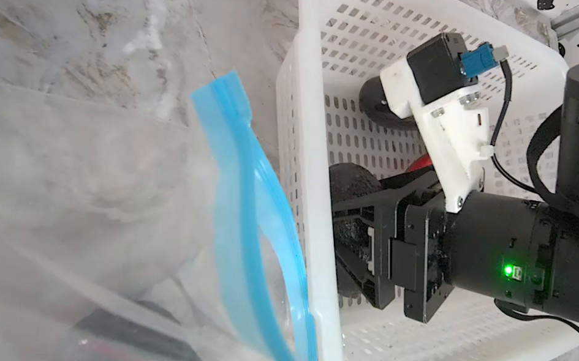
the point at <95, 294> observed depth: 25.4 cm
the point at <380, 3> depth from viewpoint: 29.1 cm
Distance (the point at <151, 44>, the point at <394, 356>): 25.7 cm
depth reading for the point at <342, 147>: 36.2 cm
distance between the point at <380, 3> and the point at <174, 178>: 18.4 cm
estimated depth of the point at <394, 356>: 27.5 cm
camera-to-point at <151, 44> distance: 29.3 cm
